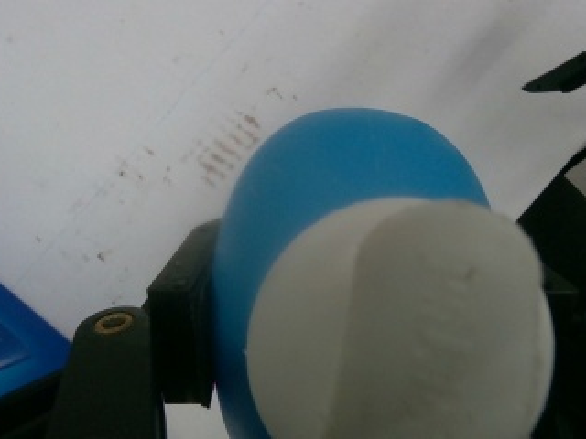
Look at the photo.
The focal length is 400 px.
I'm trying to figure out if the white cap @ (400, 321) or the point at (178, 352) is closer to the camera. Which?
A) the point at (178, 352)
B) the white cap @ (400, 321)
B) the white cap @ (400, 321)
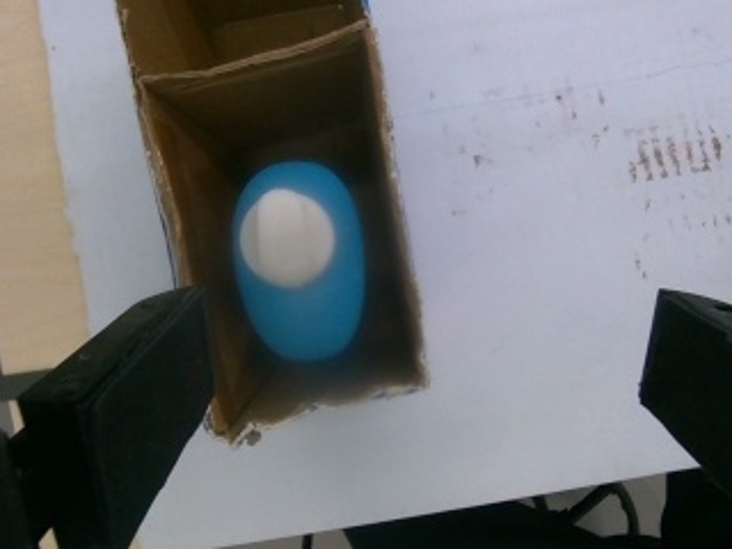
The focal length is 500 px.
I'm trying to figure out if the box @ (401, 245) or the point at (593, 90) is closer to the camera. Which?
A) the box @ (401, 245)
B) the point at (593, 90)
A) the box @ (401, 245)
